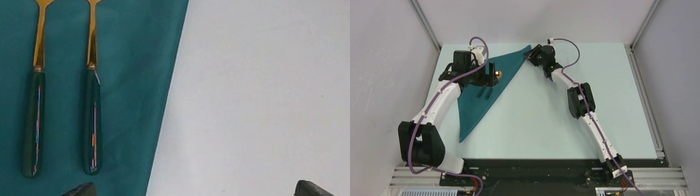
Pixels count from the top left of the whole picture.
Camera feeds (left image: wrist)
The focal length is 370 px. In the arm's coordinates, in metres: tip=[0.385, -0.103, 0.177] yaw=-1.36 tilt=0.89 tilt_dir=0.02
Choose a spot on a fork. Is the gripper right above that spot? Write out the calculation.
Fork: pixel (36, 59)
Where the gripper would land: (151, 166)
Offset right in the image ≈ -0.089 m
Offset up in the image ≈ 0.086 m
Image right, in the arm's axes = (cos(yaw), sin(yaw)) = (cos(-1.36), sin(-1.36)) = (0.209, -0.978)
Image up, in the arm's axes = (-sin(yaw), cos(yaw)) = (0.978, 0.209)
Move = offset right × image right + offset up × image up = -0.089 × (0.209, -0.978) + 0.086 × (0.978, 0.209) = (0.066, 0.105) m
New position = tip + move = (0.385, -0.103) + (0.066, 0.105) = (0.451, 0.002) m
Distance to move = √(0.066² + 0.105²) = 0.124 m
Lined up (within 0.02 m)? 0.124 ≥ 0.02, so no
